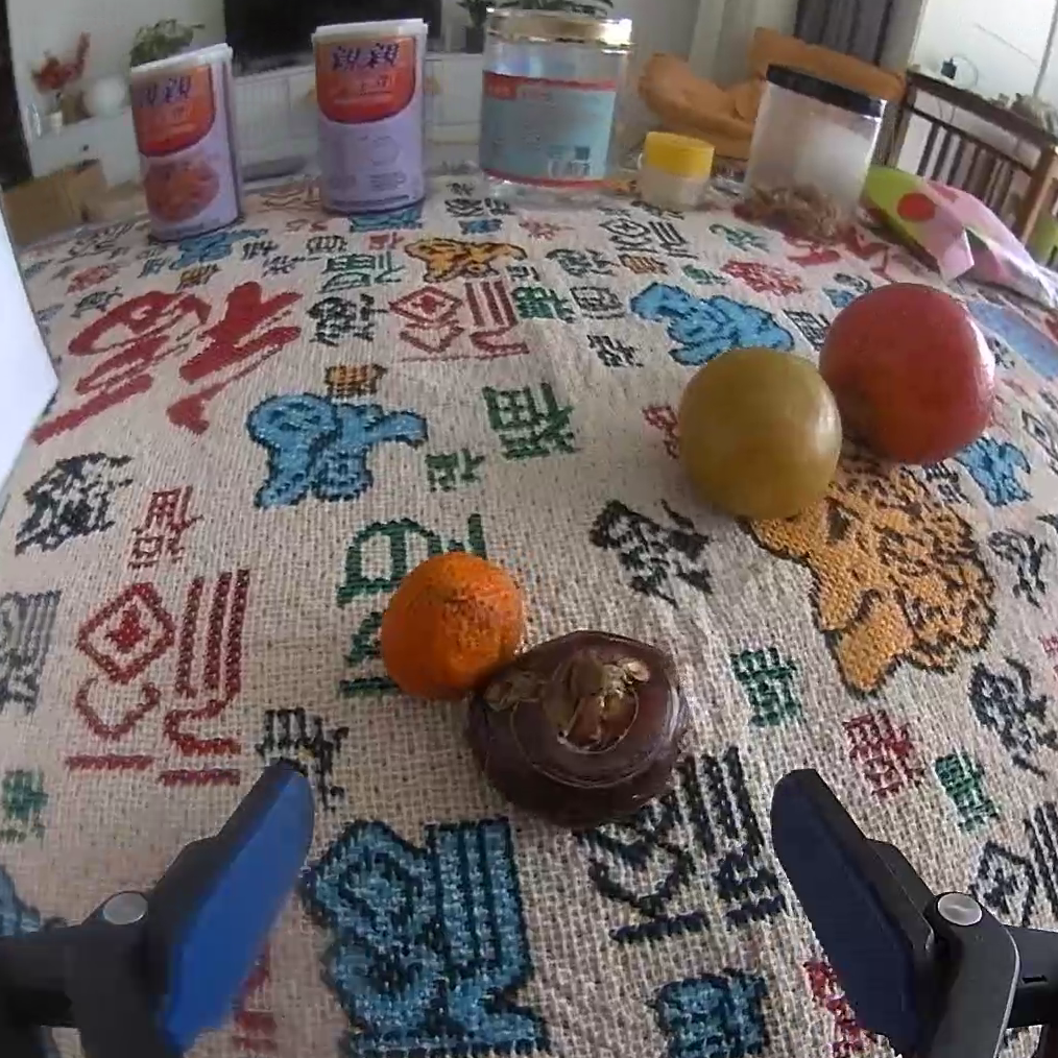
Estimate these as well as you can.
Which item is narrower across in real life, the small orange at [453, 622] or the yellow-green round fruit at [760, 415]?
the small orange
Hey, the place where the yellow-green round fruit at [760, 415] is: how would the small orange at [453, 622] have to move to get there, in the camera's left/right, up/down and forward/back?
right by 2.9 inches / up by 2.1 inches / forward by 1.3 inches
